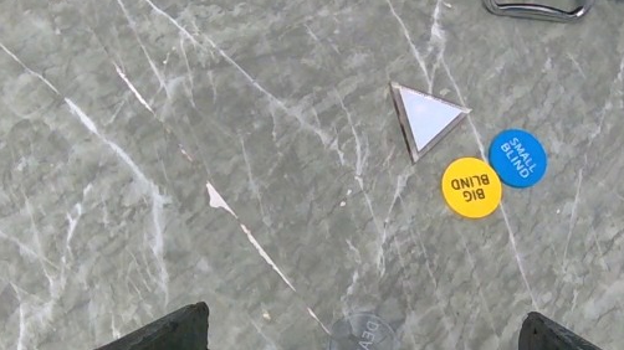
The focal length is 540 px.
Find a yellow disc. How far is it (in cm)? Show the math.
Pixel: (471, 185)
Edges: (449, 165), (494, 210)
Apparent size = sqrt((494 - 449)^2 + (210 - 165)^2) = 64 px
Actual size ≈ 5.0 cm
Distance = focal length * actual size / apparent size = 540 * 5.0 / 64 = 42.2 cm
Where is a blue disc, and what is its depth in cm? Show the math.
Pixel: (515, 153)
Edges: (502, 133), (534, 183)
Apparent size = sqrt((534 - 502)^2 + (183 - 133)^2) = 59 px
Actual size ≈ 4.9 cm
Distance = focal length * actual size / apparent size = 540 * 4.9 / 59 = 44.8 cm
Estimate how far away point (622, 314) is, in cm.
43.8
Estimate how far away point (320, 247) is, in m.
0.393
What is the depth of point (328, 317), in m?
0.383
